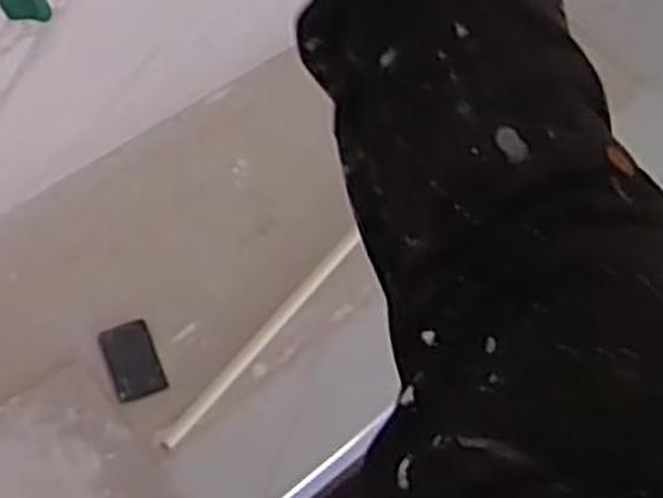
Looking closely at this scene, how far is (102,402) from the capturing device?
136.5 centimetres

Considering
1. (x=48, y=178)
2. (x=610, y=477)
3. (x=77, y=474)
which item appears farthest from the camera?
(x=48, y=178)

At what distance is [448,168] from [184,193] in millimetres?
1241

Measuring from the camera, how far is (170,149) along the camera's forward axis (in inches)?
58.66

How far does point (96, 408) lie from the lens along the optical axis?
1.358m

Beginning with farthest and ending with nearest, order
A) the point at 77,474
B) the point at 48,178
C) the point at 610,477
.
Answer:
the point at 48,178
the point at 77,474
the point at 610,477

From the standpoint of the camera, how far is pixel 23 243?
4.801 feet

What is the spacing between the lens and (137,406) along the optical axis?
4.482 ft

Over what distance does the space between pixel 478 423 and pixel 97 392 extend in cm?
119.8

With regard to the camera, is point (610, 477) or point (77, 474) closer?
point (610, 477)

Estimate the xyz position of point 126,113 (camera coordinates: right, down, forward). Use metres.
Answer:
(-0.313, -0.207, 1.461)

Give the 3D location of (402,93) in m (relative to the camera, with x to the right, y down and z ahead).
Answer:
(0.023, -0.050, 0.306)

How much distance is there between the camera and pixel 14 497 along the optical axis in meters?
1.268

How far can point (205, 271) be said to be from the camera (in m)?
1.499

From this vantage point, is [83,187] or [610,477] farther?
[83,187]

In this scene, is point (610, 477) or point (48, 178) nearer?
point (610, 477)

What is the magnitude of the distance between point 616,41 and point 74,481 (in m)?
1.255

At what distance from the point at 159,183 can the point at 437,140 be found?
48.95 inches

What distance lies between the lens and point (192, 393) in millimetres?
1383

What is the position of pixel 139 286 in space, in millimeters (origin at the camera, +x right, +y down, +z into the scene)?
(-300, 59, 1495)

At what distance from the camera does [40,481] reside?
1290 mm

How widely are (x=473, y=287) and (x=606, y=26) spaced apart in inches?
65.57

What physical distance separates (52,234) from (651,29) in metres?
1.111
